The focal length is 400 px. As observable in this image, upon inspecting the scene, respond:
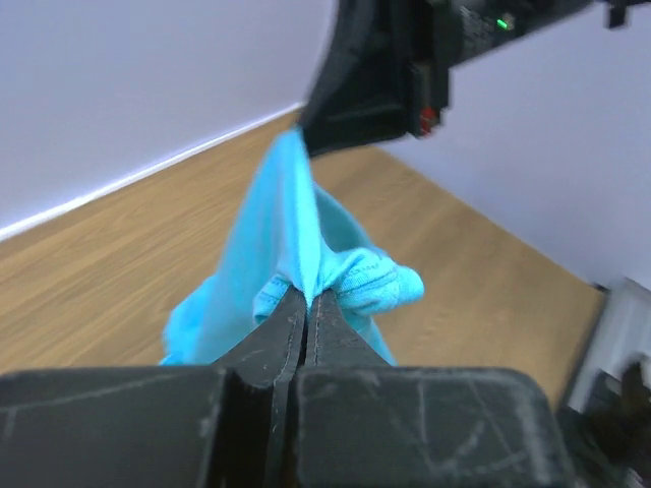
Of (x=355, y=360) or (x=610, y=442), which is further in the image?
(x=610, y=442)

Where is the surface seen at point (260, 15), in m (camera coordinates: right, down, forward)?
(-0.115, -0.401, 0.675)

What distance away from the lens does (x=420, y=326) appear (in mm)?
581

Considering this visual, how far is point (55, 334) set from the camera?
0.476 meters

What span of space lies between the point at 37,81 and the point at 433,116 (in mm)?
496

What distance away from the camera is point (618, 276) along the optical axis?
70.9 cm

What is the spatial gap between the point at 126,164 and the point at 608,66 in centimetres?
75.0

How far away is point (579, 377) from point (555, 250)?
0.267 meters

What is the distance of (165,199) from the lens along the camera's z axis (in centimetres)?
64.6

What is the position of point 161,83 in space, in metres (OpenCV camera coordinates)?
(-0.258, -0.256, 0.610)

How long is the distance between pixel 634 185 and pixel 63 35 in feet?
2.718

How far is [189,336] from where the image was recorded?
462mm

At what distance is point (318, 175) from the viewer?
0.756m

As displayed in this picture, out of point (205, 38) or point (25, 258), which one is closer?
point (25, 258)

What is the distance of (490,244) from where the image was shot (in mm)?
724

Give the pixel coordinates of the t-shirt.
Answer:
[275, 234]

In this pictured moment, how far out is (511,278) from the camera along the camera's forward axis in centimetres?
67.9

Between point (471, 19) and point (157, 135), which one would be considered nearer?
point (471, 19)
